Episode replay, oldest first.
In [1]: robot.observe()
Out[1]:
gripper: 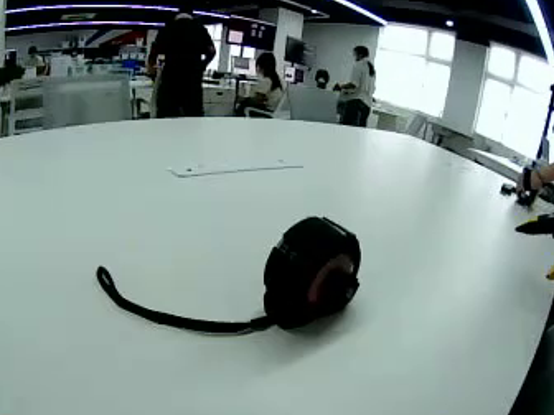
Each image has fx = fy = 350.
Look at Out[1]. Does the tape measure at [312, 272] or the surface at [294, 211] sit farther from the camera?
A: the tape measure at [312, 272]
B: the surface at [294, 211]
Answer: B
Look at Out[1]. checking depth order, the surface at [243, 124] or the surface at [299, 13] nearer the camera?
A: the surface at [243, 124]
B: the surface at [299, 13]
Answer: A
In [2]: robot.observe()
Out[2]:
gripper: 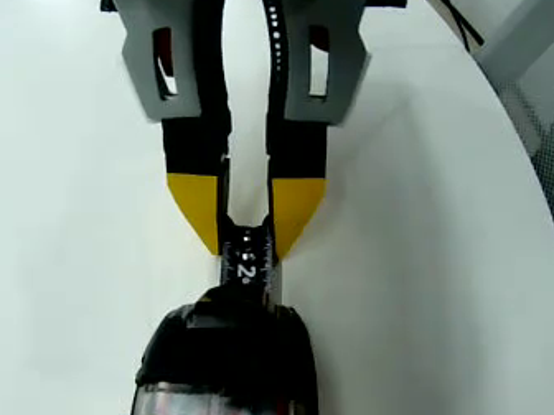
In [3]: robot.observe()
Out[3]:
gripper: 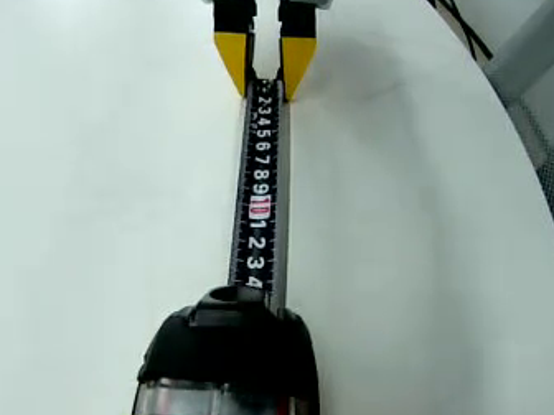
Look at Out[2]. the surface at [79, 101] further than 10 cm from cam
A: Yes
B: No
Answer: A
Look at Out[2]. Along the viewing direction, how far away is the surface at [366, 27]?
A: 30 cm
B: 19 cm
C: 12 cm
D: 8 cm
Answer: A
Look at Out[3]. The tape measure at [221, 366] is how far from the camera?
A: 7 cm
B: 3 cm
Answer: A
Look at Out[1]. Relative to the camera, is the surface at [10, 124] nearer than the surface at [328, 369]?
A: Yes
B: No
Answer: B
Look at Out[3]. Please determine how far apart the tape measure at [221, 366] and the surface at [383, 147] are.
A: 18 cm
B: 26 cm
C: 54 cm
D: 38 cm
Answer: A
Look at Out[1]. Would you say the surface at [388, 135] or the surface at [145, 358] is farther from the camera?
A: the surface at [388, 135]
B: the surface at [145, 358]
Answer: A
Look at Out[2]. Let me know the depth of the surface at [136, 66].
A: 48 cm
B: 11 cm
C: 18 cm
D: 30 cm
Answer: B
